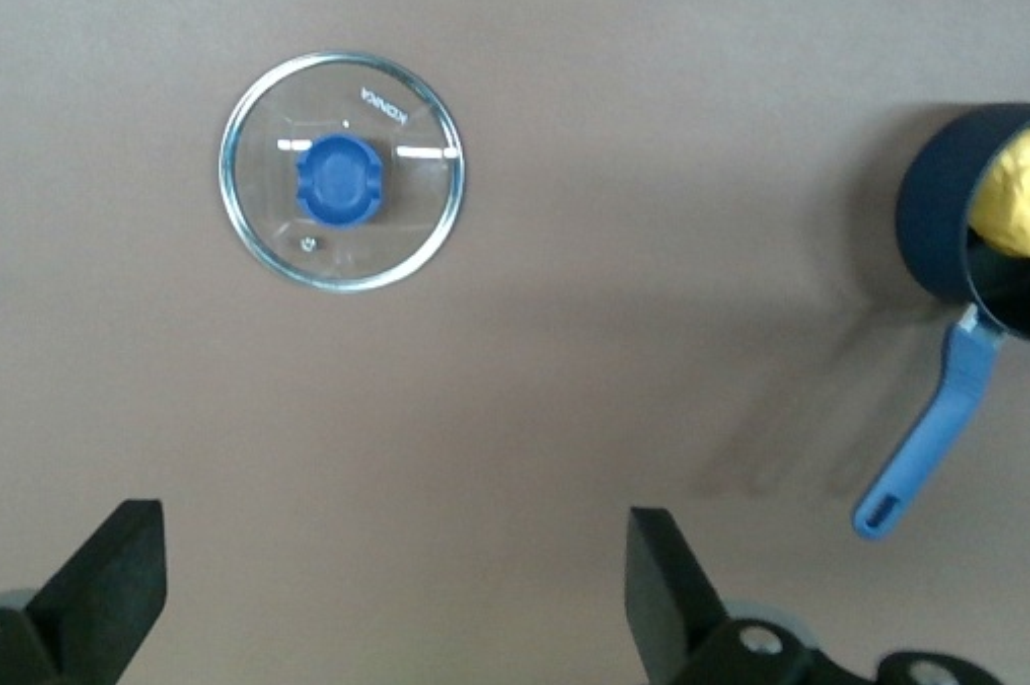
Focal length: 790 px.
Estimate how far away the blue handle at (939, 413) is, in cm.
55.6
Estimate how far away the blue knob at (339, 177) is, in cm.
51.2
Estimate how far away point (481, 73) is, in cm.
56.0
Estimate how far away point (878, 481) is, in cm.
54.8
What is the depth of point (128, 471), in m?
0.60
